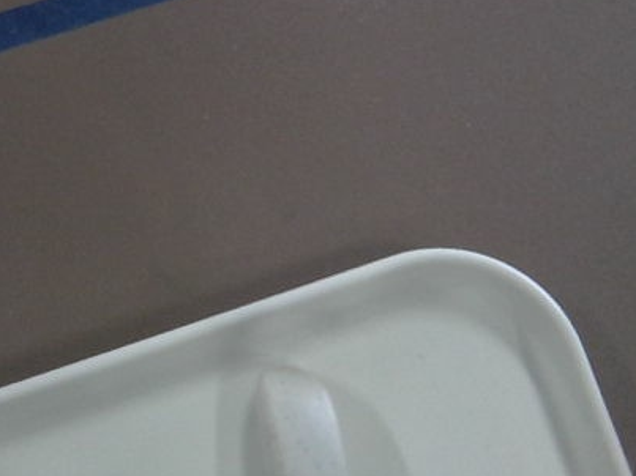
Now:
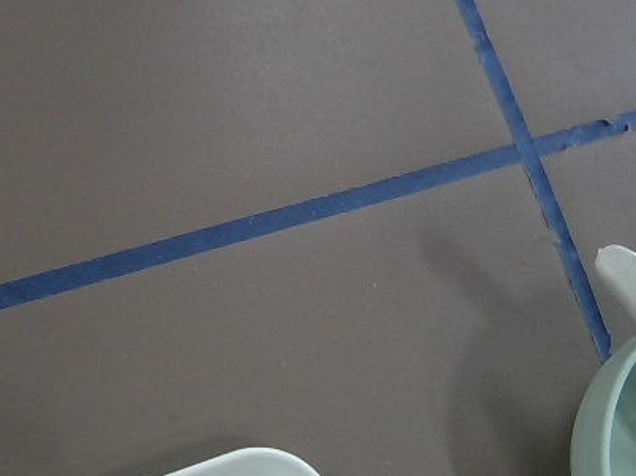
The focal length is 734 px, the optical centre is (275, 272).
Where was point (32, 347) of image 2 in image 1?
[64, 107]
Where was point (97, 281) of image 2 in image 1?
[161, 3]
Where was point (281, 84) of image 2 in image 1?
out of view
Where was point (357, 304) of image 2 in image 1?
[590, 29]
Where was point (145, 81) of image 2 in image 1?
out of view
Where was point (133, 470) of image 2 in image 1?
[232, 295]
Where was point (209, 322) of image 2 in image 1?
[343, 62]
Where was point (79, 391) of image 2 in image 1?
[141, 173]
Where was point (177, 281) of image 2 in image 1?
out of view
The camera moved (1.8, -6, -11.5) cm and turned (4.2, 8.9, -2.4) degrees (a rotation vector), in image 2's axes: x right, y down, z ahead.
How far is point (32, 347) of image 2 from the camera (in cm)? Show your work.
In image 1: (64, 107)
Lens distortion: small
With the camera's turn undone = (64, 107) rotated by (-4.2, -8.9, 2.4) degrees = (-56, 143)
Shift in y = 143 − 347 = -204 px
Pixels from centre = 143 − 272 = -129 px
Depth = (focal length × move down − pixels from centre × move ahead) / shift = (734 × (-6) − (-129) × (-11.5)) / (-204) = (-4404 − 1483.5) / (-204) = -5887.5 / (-204) = 28.9 cm
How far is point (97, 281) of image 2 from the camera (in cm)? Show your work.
In image 1: (161, 3)
Lens distortion: small
With the camera's turn undone = (161, 3) rotated by (-4.2, -8.9, 2.4) degrees = (55, 47)
Shift in y = 47 − 281 = -234 px
Pixels from centre = 47 − 272 = -225 px
Depth = (focal length × move down − pixels from centre × move ahead) / shift = (734 × (-6) − (-225) × (-11.5)) / (-234) = (-4404 − 2587.5) / (-234) = -6991.5 / (-234) = 29.9 cm
